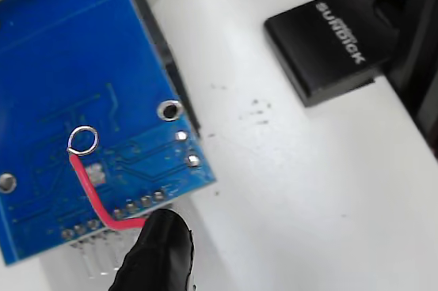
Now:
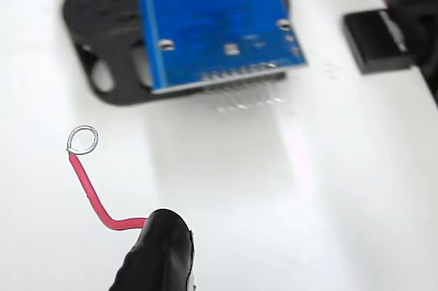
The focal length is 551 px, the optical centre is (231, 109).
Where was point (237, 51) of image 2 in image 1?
[103, 177]
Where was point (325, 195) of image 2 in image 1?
out of view
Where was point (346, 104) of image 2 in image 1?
[291, 161]
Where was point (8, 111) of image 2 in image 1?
out of view
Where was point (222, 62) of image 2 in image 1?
[84, 202]
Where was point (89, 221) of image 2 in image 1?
out of view
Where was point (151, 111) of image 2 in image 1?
hidden
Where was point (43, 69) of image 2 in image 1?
out of view
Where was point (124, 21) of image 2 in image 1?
out of view
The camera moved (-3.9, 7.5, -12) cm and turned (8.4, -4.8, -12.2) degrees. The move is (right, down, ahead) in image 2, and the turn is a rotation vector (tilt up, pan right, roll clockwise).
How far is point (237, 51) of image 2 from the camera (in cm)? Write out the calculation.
Same point in image 1: (103, 177)
Lens distortion: small
Without the rotation = (103, 177) rotated by (-8.4, 4.8, 12.2) degrees = (128, 234)
Parallax in y = 234 - 51 = 183 px
Pixels from centre = 234 - 109 = 125 px
Depth = (focal length * move down - pixels from centre * move ahead) / parallax = (551 * 7.5 - 125 * (-12)) / 183 = (4132.5 - (-1500)) / 183 = 5632.5 / 183 = 30.8 cm
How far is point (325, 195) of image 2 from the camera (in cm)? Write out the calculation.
Same point in image 1: out of view, so can't triangulate
Estimated depth ~ 33.7 cm
